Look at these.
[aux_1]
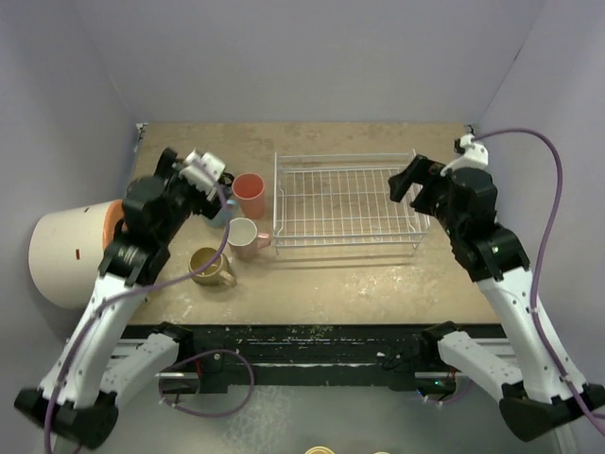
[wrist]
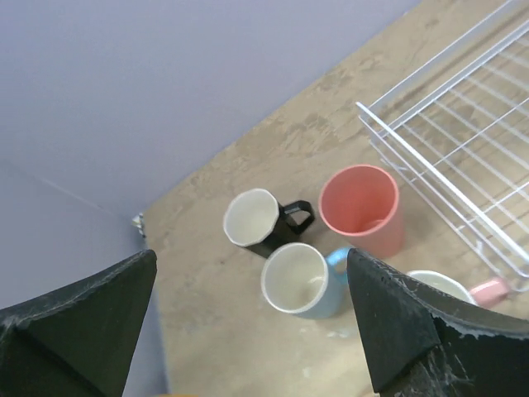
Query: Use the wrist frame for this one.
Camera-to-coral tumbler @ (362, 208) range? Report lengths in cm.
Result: about 41.6 centimeters
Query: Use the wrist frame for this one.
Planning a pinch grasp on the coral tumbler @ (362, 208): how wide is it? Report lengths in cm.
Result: about 9.7 centimeters
